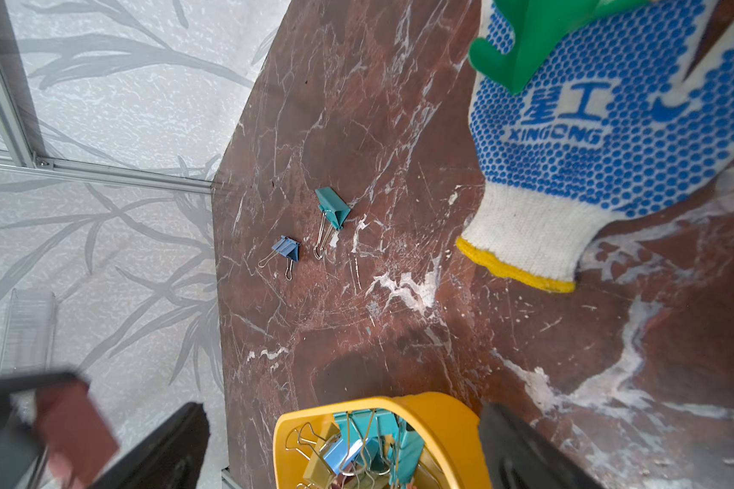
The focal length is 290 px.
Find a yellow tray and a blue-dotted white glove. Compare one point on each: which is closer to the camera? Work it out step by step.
Yellow tray: at (443, 421), depth ≈ 17.5 cm
Blue-dotted white glove: at (617, 133), depth ≈ 14.2 cm
Depths: 14.2 < 17.5
Closer: blue-dotted white glove
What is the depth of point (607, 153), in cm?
14.5
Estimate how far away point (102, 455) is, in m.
0.143
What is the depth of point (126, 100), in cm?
59.3
